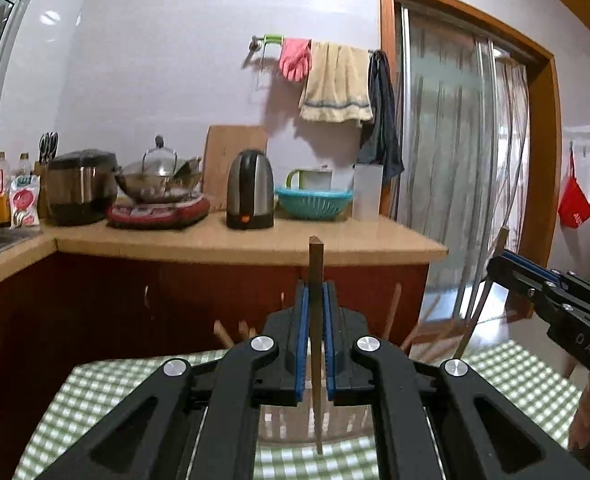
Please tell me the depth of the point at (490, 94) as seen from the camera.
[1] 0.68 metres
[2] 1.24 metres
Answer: [2] 1.24 metres
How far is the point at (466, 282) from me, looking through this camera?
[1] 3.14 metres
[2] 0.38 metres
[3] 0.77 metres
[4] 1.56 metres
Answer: [4] 1.56 metres
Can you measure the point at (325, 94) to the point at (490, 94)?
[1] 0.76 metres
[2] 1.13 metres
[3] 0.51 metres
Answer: [2] 1.13 metres
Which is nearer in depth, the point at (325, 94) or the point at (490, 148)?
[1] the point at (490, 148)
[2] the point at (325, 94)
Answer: [2] the point at (325, 94)
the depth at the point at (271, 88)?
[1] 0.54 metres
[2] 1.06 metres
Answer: [2] 1.06 metres
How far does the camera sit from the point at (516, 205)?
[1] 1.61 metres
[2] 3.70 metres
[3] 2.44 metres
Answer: [1] 1.61 metres
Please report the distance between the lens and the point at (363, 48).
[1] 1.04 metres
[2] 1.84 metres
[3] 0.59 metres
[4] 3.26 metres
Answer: [1] 1.04 metres
